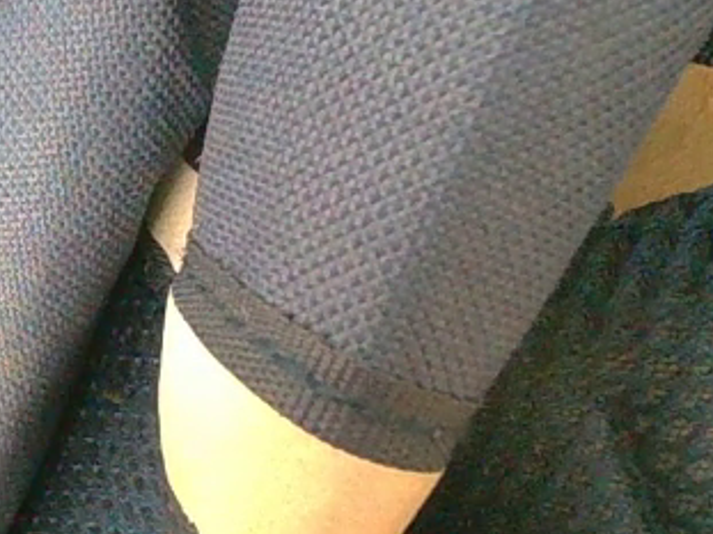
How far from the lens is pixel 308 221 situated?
0.06 metres

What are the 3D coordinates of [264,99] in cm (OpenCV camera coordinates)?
(-0.6, -1.1, 6.1)

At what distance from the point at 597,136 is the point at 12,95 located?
0.06 metres

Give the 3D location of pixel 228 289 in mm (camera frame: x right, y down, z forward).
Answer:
(-9, 2, 61)

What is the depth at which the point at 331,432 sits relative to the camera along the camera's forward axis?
0.06 m

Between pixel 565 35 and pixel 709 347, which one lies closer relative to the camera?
pixel 565 35

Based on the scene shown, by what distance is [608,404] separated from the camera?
9.0 cm

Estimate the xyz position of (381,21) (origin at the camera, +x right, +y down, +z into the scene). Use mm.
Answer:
(1, -15, 57)

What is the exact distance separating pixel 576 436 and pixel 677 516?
11mm

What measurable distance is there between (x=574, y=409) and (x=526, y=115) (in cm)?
4.3

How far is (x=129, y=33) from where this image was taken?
84mm

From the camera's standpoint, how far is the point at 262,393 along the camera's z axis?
0.06 m

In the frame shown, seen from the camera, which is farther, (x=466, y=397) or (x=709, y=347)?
(x=709, y=347)

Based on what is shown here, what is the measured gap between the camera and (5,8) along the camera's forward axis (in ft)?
0.28

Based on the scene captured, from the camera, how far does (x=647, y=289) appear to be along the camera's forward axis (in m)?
0.09

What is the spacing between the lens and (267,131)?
0.06 metres

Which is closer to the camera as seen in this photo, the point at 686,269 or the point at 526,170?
the point at 526,170

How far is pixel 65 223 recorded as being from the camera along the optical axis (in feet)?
0.29

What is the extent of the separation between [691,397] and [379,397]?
41 millimetres

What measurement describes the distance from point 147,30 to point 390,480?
4.8cm
